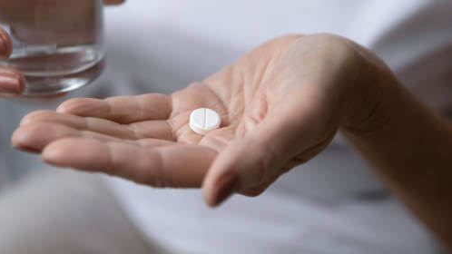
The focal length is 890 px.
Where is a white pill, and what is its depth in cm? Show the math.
Position in the image: (204, 121)
Opposite edges: (190, 122), (220, 119)
Span in the image = √((220 − 190)² + (122 − 119)²) = 30 px
Actual span ≈ 1.3 cm
Distance = focal length × actual span / span in the image = 890 × 1.3 / 30 = 38.6 cm
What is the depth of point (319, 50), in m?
0.38
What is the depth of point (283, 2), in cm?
54.5
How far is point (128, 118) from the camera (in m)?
0.39
